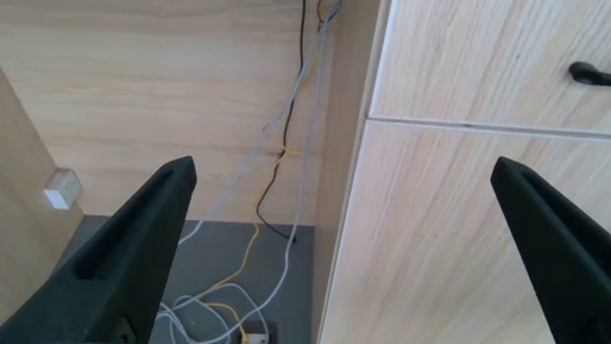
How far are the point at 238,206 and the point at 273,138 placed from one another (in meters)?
0.304

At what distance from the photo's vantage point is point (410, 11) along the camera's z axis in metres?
0.270

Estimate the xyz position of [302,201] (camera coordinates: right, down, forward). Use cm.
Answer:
(-0.7, 9.6, 120.1)

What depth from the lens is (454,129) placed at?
33.5 cm

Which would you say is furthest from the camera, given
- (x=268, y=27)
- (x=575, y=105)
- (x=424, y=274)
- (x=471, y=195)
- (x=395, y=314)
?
(x=268, y=27)

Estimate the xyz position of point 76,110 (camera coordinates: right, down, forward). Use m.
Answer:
(-0.562, -0.149, 1.030)

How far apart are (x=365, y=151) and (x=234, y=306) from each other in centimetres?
88.2

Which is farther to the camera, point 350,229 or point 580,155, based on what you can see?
point 350,229

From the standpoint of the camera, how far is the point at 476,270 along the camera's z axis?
49.0 centimetres

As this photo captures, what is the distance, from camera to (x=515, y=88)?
30.4 centimetres

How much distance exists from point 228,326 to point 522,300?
2.538ft

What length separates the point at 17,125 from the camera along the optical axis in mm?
1009

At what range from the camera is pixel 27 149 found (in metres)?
1.043

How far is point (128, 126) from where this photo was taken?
41.53 inches

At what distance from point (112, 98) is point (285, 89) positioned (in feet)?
1.383

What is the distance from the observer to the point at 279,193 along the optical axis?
3.885ft

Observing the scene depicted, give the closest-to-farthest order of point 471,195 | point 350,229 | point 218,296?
point 471,195
point 350,229
point 218,296

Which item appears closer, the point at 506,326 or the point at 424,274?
the point at 424,274

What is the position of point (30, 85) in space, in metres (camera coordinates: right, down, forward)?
(-0.642, -0.202, 0.987)

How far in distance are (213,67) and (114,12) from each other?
0.215m

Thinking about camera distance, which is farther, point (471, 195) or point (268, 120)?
point (268, 120)

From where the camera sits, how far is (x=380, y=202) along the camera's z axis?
408mm

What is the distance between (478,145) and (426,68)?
0.093 meters
